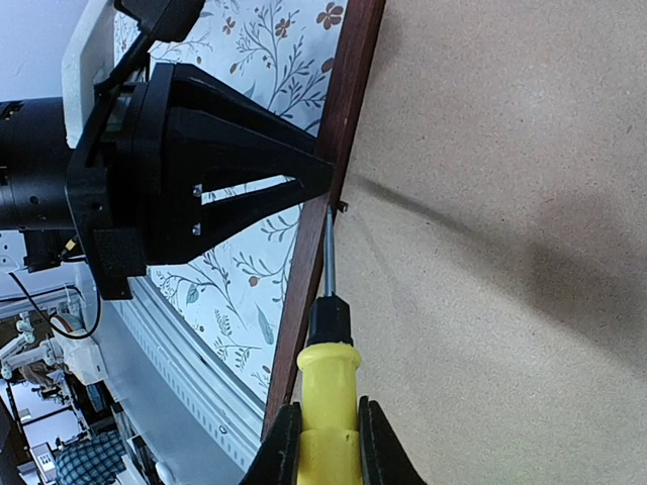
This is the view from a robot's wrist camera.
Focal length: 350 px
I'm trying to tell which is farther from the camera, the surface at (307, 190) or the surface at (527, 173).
the surface at (307, 190)
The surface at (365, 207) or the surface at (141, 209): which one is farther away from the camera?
the surface at (365, 207)
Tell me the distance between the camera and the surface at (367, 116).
150mm
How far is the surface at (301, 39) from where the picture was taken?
173mm
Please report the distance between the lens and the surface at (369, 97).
147mm
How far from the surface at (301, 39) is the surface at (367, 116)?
70mm
